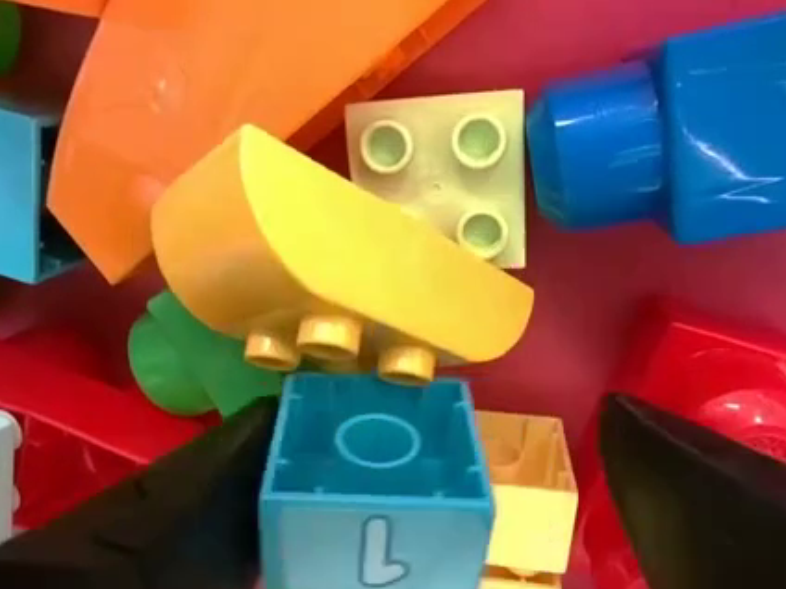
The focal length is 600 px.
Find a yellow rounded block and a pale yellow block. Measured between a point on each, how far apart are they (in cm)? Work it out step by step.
Yellow rounded block: at (295, 258), depth ≈ 8.3 cm
Pale yellow block: at (534, 486), depth ≈ 11.8 cm
Difference across the image ≈ 5.8 cm
Depth difference = 11.8 − 8.3 = 3.5 cm
Total distance = √(difference across the image² + depth difference²) = √(5.8² + 3.5²) = 6.8 cm
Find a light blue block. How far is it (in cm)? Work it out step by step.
Pixel: (6, 238)
Edges: (4, 101), (13, 279)
Size in pixels = √((13 − 4)² + (279 − 101)²) = 178 px
Physical size ≈ 3.3 cm
Depth = focal length × physical size ÷ size in pixels = 600 × 3.3 ÷ 178 = 11.1 cm
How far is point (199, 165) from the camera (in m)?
0.087
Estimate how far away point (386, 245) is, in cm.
9.3
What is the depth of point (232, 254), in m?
0.085
